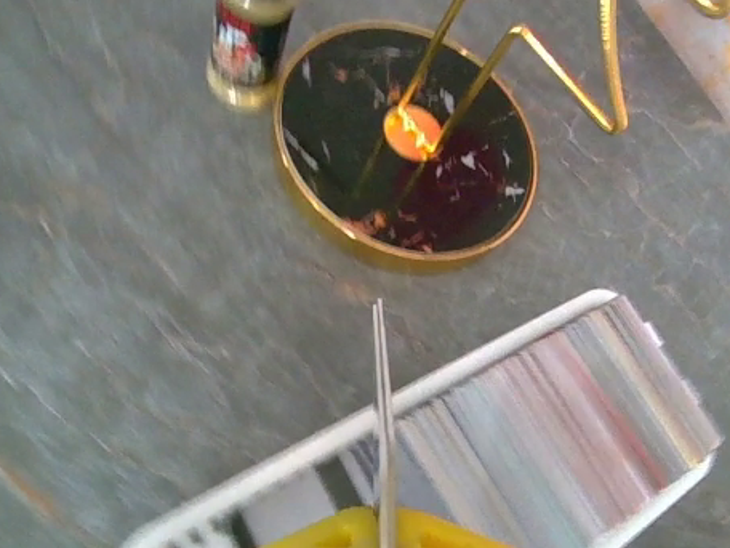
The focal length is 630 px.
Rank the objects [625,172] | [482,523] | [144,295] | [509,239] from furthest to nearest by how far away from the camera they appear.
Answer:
1. [625,172]
2. [509,239]
3. [144,295]
4. [482,523]

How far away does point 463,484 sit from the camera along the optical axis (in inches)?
9.61

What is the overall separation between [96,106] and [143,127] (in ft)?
0.081

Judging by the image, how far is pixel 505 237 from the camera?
345mm

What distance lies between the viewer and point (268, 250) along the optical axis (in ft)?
1.063

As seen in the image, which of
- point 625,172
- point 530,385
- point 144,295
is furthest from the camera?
point 625,172

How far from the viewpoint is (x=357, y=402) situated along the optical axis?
305 millimetres

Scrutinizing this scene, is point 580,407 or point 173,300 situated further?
point 173,300

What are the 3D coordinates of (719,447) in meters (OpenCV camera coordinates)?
(0.209, 0.102, 0.353)

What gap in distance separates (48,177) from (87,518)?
0.526 ft

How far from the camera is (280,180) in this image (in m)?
0.340

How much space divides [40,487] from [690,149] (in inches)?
17.76

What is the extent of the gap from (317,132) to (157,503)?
198 mm

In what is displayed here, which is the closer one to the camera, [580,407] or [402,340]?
[580,407]

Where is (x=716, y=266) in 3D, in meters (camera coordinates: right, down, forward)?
(0.236, -0.005, 0.408)

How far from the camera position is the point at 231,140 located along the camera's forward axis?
34.3 centimetres

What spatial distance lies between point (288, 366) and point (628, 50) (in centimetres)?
35.8

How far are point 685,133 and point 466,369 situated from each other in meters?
0.294

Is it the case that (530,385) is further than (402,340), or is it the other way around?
(402,340)

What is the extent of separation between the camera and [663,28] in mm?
495

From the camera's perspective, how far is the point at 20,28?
33.5 cm

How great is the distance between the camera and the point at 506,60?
427mm

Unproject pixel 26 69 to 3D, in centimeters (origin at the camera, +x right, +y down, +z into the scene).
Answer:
(-17.1, -10.3, 32.7)
